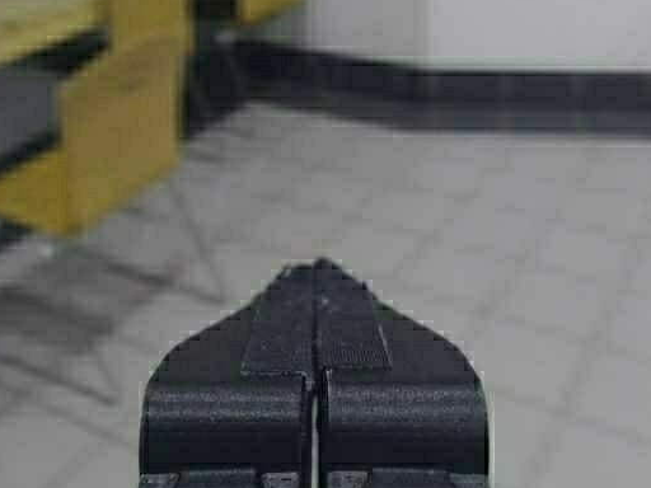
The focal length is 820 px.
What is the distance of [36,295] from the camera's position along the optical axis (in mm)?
2172

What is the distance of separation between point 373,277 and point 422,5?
1191mm

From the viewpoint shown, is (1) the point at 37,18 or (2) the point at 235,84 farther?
(2) the point at 235,84

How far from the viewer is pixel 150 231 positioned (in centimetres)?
240.6

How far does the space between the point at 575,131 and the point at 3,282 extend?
190.2cm

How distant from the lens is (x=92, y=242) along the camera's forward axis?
2.373 m

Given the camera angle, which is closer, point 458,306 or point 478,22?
point 458,306

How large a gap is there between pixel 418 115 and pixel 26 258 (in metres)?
1.461

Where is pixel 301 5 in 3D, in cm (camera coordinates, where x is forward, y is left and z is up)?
(299.2, 8.5, 87.0)

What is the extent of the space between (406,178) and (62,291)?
1.090 metres

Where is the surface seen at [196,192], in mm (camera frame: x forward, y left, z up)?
(2595, 404, 162)

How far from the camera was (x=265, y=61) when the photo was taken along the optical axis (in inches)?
125.32

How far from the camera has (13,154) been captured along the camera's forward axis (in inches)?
100.76

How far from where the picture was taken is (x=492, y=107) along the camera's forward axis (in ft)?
9.877

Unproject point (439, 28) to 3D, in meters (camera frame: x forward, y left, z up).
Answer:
(2.909, -0.404, 0.768)

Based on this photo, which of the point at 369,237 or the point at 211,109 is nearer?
the point at 369,237

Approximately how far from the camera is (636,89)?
286.9 cm

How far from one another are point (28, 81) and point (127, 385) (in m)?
1.153

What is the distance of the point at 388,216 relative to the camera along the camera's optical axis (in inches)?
95.07

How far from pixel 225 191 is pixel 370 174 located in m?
0.463

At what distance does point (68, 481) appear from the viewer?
1.628m
